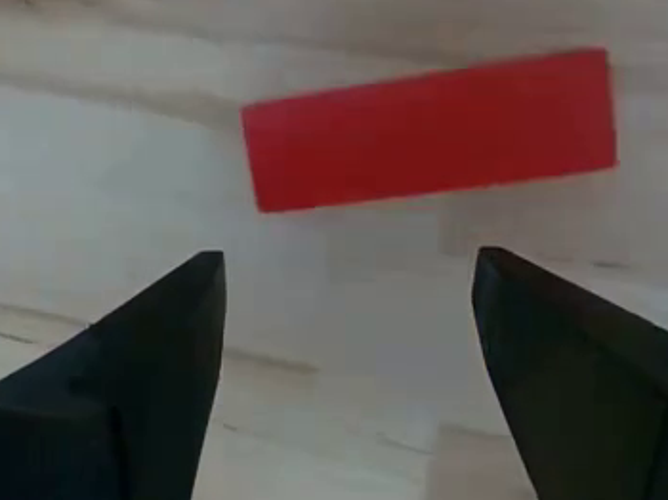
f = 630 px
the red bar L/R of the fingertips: right
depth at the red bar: 14.1 cm
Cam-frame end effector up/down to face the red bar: up
